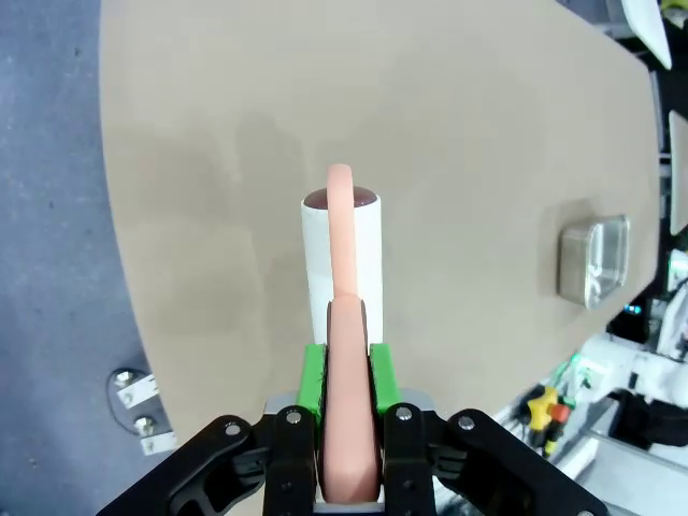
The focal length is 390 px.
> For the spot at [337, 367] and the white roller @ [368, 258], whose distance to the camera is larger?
The white roller @ [368, 258] is farther.
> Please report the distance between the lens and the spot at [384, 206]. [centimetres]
I'd estimate 33.5 centimetres.
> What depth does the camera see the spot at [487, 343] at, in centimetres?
44.5 centimetres or so.
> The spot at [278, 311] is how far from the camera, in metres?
About 0.300 metres from the camera.
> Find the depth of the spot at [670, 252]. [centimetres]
I'd say 142.7 centimetres.
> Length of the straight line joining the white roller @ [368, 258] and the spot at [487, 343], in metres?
~0.313 metres
